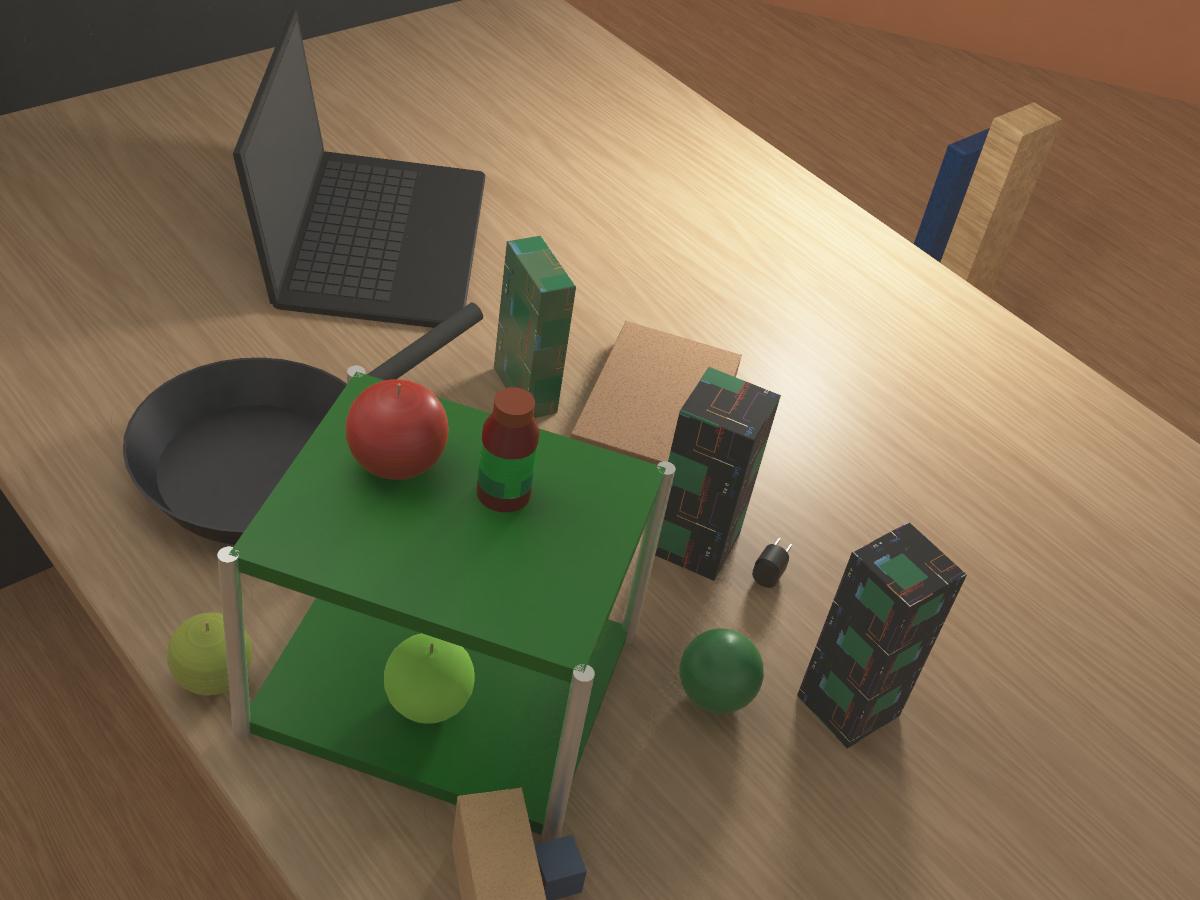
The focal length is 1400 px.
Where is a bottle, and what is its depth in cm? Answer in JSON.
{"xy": [508, 452], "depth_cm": 103.2}
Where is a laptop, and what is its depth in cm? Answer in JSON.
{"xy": [349, 212], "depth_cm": 167.9}
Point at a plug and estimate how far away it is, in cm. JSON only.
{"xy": [771, 565], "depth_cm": 132.8}
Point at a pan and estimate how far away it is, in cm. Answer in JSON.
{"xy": [242, 431], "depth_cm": 140.6}
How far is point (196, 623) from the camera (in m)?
1.159
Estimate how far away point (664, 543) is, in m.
1.347
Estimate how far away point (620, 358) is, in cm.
152.4
